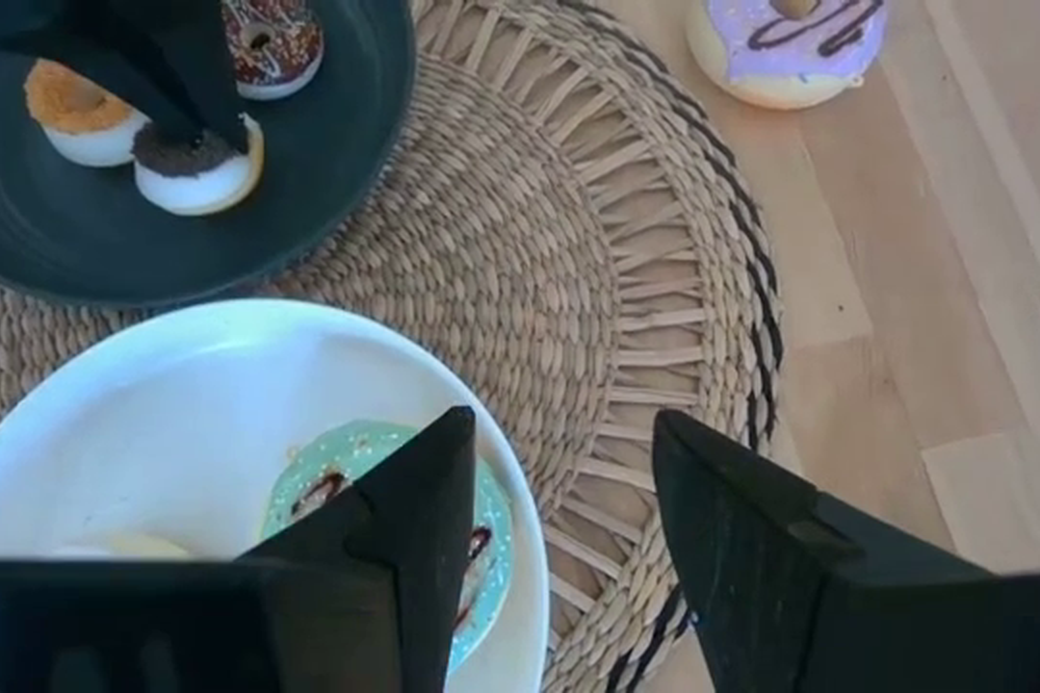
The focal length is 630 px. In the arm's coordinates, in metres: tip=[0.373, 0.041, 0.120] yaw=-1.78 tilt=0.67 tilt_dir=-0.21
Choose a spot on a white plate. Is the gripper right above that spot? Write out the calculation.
White plate: pixel (139, 445)
Going straight down, the gripper lands at: (537, 499)
Gap right in the image ~ -0.143 m
Gap up in the image ~ 0.017 m
Image right, in the arm's axes = (cos(yaw), sin(yaw)) = (cos(-1.78), sin(-1.78)) = (-0.208, -0.978)
Image up, in the arm's axes = (-sin(yaw), cos(yaw)) = (0.978, -0.208)
Move = gap right * image right + gap up * image up = -0.143 * (-0.208, -0.978) + 0.017 * (0.978, -0.208) = (0.046, 0.136) m
Goal = tip + move = (0.373, 0.041) + (0.046, 0.136) = (0.419, 0.177) m
Length of the move = sqrt(0.046**2 + 0.136**2) = 0.144 m
Lined up (within 0.02 m)? 0.144 >= 0.02, so no
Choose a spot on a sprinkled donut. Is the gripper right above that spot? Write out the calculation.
Sprinkled donut: pixel (786, 51)
Going straight down, the gripper lands at: (537, 499)
Gap right in the image ~ 0.101 m
Gap up in the image ~ 0.174 m
Image right, in the arm's axes = (cos(yaw), sin(yaw)) = (cos(-1.78), sin(-1.78)) = (-0.208, -0.978)
Image up, in the arm's axes = (-sin(yaw), cos(yaw)) = (0.978, -0.208)
Move = gap right * image right + gap up * image up = 0.101 * (-0.208, -0.978) + 0.174 * (0.978, -0.208) = (0.149, -0.135) m
Goal = tip + move = (0.373, 0.041) + (0.149, -0.135) = (0.522, -0.094) m
Length of the move = sqrt(0.149**2 + (-0.135)**2) = 0.201 m
Lined up (within 0.02 m)? 0.201 >= 0.02, so no
